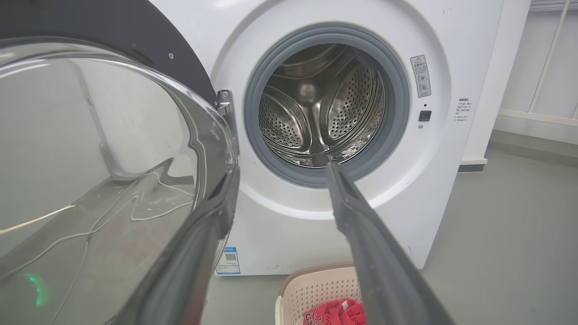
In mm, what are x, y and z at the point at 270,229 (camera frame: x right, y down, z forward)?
(-42, 189, 575)

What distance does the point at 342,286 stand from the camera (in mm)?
554

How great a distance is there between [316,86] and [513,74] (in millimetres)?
1476

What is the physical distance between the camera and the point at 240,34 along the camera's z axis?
40.5 cm

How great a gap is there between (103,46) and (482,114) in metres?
1.425

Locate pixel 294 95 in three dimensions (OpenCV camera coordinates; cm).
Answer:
(2.8, -23.1, 82.7)

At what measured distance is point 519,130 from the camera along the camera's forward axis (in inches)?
57.02

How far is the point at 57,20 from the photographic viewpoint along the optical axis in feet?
0.597

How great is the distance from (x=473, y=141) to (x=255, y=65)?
1241 mm

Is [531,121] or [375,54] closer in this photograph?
[375,54]

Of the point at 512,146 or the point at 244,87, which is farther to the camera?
the point at 512,146

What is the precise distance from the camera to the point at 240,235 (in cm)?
58.5

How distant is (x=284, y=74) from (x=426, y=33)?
0.479 meters

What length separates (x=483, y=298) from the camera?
58.2cm

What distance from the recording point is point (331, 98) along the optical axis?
832mm

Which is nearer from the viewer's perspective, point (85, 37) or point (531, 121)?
point (85, 37)

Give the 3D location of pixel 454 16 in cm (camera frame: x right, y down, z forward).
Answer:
(29.3, -24.8, 37.4)

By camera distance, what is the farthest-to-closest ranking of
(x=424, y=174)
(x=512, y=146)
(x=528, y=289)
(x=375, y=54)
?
(x=512, y=146) > (x=528, y=289) > (x=424, y=174) > (x=375, y=54)

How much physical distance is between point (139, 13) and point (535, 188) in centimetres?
158.8

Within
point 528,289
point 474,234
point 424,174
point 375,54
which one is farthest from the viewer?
point 474,234

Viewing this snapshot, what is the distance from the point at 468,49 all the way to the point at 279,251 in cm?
61.9

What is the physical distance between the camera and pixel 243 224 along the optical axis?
1.864ft

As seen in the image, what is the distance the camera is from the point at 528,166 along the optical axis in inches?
46.36
